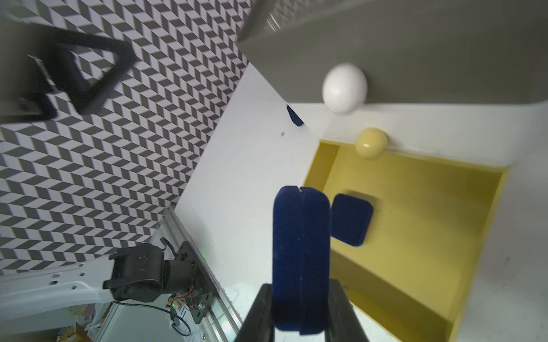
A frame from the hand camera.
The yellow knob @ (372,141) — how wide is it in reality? 25 millimeters.
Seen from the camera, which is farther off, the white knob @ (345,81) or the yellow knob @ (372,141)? The yellow knob.
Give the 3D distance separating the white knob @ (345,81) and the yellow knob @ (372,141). 69 millimeters.
